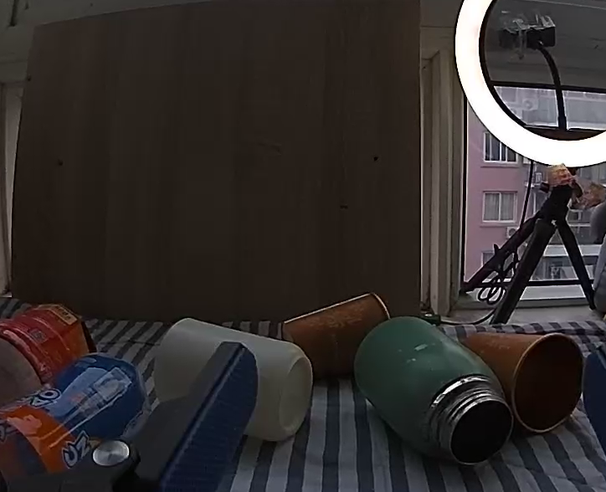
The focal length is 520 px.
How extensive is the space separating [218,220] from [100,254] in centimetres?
16.6

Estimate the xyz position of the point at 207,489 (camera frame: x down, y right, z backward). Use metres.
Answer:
(0.046, -0.020, -0.090)

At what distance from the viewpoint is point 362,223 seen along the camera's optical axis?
57.1 centimetres

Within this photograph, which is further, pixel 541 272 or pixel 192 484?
pixel 541 272

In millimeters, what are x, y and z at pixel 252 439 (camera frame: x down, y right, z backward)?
(135, -40, -345)

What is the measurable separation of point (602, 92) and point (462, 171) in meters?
0.214

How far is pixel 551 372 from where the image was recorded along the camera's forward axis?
1.113ft

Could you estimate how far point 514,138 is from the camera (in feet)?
1.785

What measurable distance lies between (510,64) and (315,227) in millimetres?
301

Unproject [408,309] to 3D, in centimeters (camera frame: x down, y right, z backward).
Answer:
(7.1, 11.5, -56.4)

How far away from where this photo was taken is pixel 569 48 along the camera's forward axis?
0.544 metres

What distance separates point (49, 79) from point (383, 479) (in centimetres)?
64.4

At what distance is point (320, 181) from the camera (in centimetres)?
57.7

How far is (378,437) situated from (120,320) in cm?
39.4

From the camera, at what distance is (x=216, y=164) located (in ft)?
1.946

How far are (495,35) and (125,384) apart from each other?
1.739ft

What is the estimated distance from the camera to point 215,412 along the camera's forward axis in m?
0.099

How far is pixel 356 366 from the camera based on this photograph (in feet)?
1.244

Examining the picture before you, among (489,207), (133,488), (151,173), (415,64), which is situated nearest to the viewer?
(133,488)

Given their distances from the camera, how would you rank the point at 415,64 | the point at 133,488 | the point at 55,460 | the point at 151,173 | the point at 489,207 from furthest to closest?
the point at 489,207 → the point at 151,173 → the point at 415,64 → the point at 55,460 → the point at 133,488

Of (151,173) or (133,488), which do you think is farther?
(151,173)

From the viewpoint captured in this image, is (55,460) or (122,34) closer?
(55,460)

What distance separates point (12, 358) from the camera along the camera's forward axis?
12.39 inches
